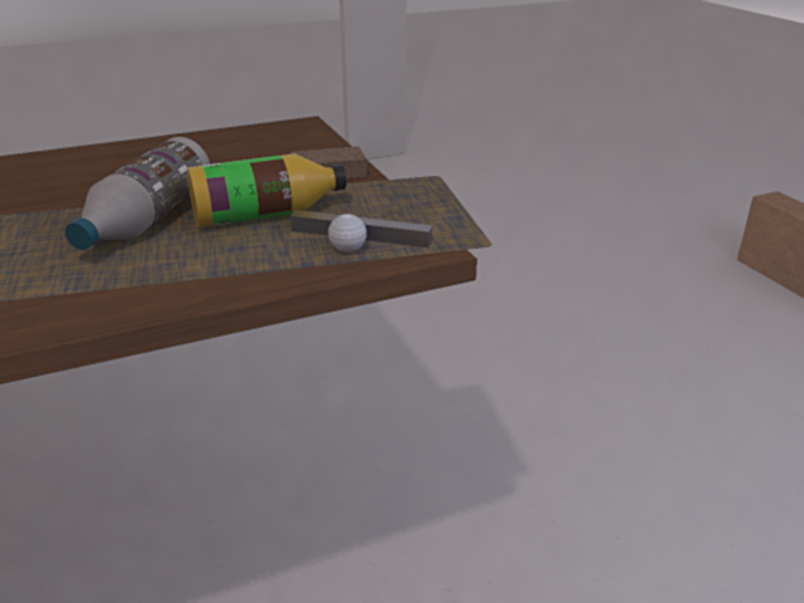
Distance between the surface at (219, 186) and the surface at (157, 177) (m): 0.073
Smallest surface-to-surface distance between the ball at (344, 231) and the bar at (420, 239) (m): 0.008
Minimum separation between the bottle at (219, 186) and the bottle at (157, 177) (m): 0.006
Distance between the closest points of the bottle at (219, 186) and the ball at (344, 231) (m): 0.070
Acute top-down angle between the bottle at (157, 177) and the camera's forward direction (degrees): 16
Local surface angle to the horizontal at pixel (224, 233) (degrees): 0
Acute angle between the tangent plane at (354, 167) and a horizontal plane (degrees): 90
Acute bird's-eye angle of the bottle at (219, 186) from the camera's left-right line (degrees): 21
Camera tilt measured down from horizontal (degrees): 31
